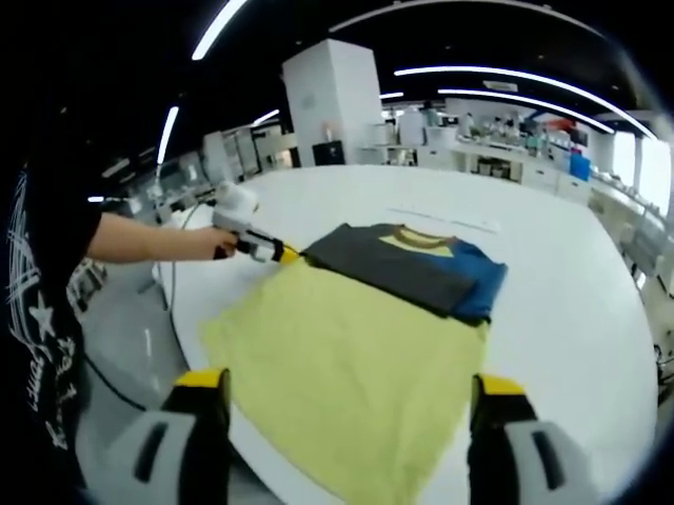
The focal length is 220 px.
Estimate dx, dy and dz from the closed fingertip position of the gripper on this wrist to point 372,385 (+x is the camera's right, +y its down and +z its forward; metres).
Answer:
(0.015, 0.061, 0.072)

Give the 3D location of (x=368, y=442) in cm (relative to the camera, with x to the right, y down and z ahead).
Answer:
(2.0, 15.4, 15.3)

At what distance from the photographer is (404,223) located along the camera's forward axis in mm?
497

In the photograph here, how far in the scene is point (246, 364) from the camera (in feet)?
0.80

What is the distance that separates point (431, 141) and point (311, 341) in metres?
2.48

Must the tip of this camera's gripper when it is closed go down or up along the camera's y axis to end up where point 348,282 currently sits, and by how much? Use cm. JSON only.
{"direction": "up", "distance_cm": 3.6}

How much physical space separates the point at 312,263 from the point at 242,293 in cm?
13.8

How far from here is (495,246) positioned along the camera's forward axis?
1.204ft

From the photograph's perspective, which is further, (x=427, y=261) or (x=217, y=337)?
(x=427, y=261)

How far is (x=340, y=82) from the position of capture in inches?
90.33

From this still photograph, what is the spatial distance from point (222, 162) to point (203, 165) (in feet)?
1.68

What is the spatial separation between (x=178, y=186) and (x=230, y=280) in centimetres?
562.1

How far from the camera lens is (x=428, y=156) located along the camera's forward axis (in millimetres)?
2108

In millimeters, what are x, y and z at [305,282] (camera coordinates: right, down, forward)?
(-64, 21, 354)

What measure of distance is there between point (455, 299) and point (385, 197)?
0.48 meters

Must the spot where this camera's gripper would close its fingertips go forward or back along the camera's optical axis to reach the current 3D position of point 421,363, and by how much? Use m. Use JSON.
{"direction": "forward", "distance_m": 0.079}

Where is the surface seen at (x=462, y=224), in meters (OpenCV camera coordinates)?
(0.271, -0.104, 0.457)

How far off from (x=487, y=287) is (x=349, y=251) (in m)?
0.24

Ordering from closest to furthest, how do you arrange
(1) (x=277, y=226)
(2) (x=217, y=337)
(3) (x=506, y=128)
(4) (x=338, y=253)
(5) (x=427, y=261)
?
(2) (x=217, y=337) < (5) (x=427, y=261) < (4) (x=338, y=253) < (1) (x=277, y=226) < (3) (x=506, y=128)

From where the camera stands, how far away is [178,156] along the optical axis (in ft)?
12.34

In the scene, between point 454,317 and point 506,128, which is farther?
point 506,128

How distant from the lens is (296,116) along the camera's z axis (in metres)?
2.83

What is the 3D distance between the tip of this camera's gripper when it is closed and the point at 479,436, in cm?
8.3

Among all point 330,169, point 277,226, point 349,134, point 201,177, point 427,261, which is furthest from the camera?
point 201,177

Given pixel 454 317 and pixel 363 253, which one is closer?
pixel 454 317

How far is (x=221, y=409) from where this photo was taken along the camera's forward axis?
0.07m

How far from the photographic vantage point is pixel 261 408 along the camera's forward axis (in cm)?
19.3
